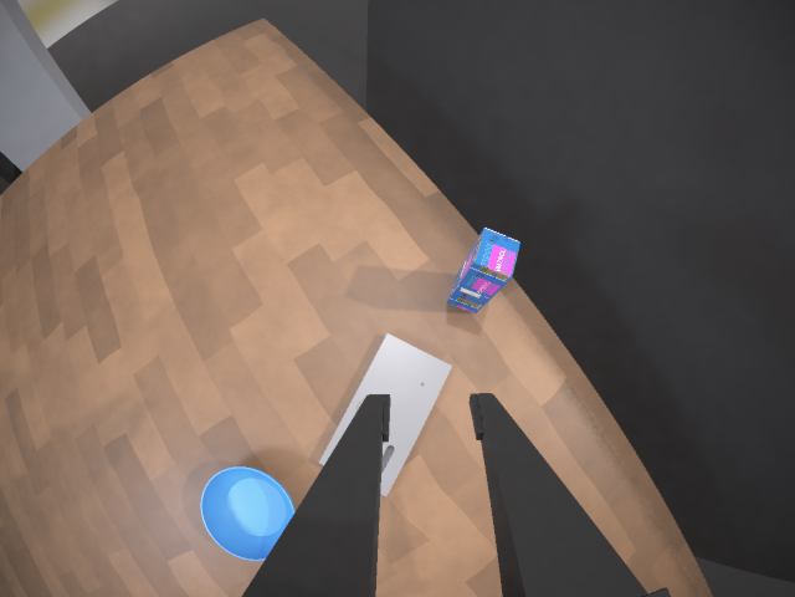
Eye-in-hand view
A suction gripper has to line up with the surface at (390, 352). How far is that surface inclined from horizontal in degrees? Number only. 0
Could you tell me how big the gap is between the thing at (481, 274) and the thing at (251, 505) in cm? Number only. 27.1
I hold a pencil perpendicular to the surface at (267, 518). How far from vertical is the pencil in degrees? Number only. 0
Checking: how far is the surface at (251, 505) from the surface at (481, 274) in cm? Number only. 34.5
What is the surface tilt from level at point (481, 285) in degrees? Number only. 90
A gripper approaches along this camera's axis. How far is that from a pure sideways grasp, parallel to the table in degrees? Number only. 72
